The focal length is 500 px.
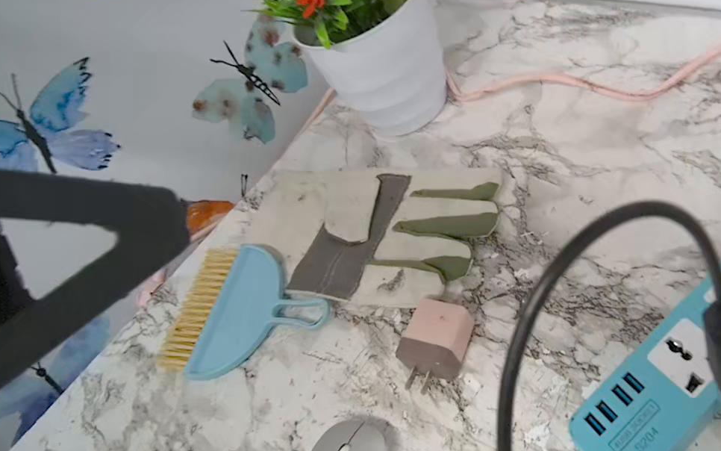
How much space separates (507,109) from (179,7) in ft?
1.138

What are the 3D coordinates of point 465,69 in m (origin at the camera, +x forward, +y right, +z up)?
(0.547, 0.119, 0.158)

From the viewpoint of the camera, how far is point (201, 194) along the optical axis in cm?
64.7

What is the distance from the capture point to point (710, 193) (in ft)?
1.046

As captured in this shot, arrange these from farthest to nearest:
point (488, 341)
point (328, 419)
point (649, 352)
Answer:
point (328, 419) > point (488, 341) > point (649, 352)

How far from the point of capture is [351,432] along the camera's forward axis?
34.2 cm

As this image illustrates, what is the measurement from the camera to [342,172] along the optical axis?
20.66 inches

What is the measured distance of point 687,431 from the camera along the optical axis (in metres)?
0.221

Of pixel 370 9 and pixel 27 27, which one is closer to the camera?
pixel 370 9

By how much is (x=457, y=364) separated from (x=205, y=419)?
217 mm

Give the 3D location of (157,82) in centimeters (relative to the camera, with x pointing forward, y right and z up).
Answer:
(59.3, -19.2, 13.3)

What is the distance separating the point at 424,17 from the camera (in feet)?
1.499

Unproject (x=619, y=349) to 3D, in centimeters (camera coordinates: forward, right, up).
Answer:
(29.2, 16.8, -7.5)

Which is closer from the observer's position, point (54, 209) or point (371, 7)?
point (54, 209)

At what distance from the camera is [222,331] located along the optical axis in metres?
0.475

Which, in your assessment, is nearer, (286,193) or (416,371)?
(416,371)

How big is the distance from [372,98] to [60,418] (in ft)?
1.265

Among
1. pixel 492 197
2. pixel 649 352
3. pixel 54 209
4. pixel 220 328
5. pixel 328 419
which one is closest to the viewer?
pixel 54 209

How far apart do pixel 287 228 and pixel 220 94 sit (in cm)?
19.4

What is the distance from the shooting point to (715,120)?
35.1cm

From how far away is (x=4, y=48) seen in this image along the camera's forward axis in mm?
522

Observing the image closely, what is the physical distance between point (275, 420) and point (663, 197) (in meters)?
0.335

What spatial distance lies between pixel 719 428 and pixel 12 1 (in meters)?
0.616
